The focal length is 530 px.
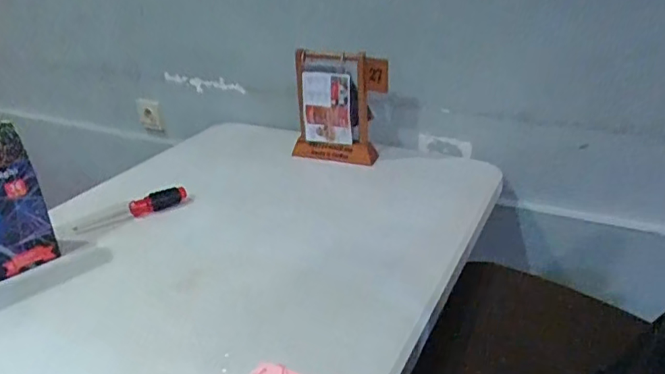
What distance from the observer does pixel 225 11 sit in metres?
1.236

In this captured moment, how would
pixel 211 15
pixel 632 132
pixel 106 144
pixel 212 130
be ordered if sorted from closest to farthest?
pixel 632 132, pixel 212 130, pixel 211 15, pixel 106 144

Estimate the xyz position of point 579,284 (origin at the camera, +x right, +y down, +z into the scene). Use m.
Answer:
(0.506, 0.200, 1.075)

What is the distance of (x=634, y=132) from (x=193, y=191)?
789 mm

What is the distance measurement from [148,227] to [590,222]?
2.740ft

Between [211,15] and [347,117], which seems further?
[211,15]

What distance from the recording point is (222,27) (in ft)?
4.200

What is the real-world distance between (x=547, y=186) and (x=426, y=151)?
282 mm

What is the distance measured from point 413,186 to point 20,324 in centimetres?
67.6

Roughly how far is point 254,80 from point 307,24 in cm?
35.3

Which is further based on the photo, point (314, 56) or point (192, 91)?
point (192, 91)

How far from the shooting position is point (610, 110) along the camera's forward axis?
2.963 ft

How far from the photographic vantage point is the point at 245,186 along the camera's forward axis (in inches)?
38.76

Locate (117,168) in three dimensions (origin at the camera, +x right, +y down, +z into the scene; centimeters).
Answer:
(-78.5, -6.6, 192.1)

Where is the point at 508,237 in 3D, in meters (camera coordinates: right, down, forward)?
(0.359, 0.103, 1.072)

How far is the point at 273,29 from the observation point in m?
1.146

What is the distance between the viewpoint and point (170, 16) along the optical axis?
1.420 metres

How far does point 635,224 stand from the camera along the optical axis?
0.998 meters

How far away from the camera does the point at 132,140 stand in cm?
178.5

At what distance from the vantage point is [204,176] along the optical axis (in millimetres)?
985

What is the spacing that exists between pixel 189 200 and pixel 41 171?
4.925ft

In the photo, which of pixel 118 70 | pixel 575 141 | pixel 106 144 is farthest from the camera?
pixel 106 144
